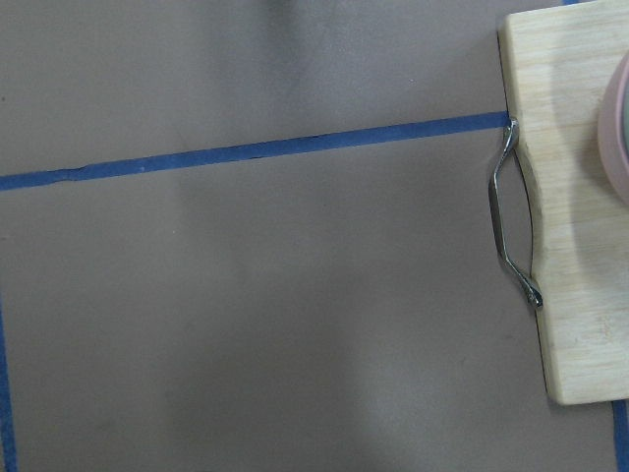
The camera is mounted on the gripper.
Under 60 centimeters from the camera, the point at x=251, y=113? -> Yes
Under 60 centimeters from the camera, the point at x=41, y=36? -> Yes
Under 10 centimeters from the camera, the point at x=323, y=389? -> No
